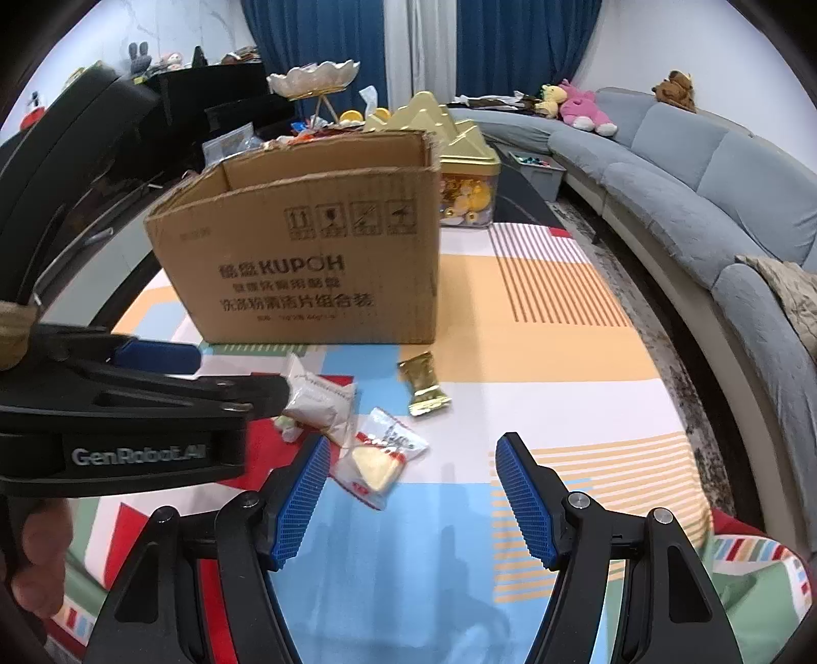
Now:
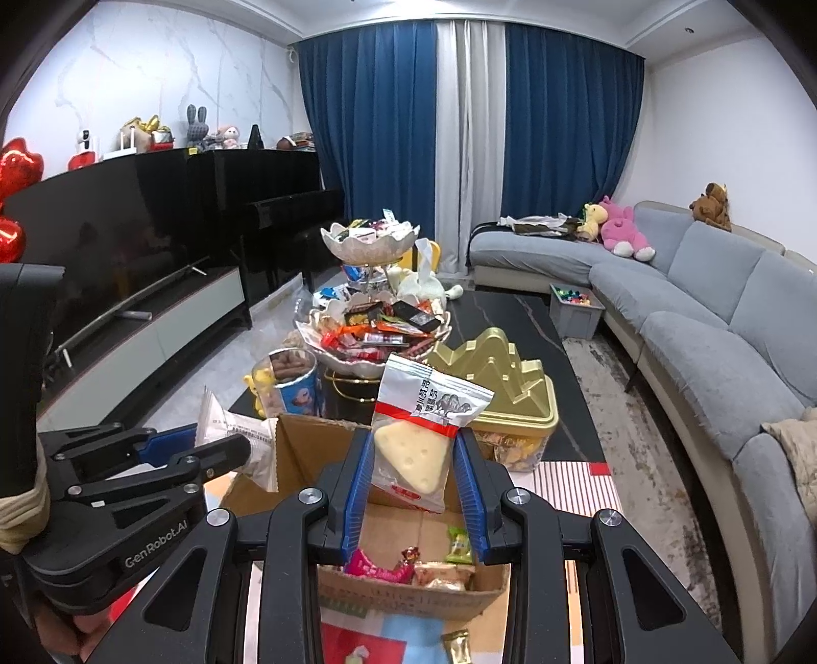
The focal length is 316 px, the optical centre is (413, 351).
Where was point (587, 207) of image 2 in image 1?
[546, 88]
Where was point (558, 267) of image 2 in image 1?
[516, 135]
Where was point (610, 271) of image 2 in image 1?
[569, 136]
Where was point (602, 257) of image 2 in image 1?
[562, 128]
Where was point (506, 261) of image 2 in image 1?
hidden
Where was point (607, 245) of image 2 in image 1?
[566, 120]
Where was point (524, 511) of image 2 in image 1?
on the gripper
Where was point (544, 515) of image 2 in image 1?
on the gripper
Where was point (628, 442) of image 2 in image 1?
hidden
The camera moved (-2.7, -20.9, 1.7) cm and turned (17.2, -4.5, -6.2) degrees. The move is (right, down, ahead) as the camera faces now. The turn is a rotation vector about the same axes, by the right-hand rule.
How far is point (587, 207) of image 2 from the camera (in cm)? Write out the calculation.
In image 1: (546, 88)
Lens distortion: too large to triangulate
Depth ≈ 200.6 cm
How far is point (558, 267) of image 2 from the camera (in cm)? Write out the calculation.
In image 1: (516, 135)
Lens distortion: too large to triangulate
Depth ≈ 165.9 cm
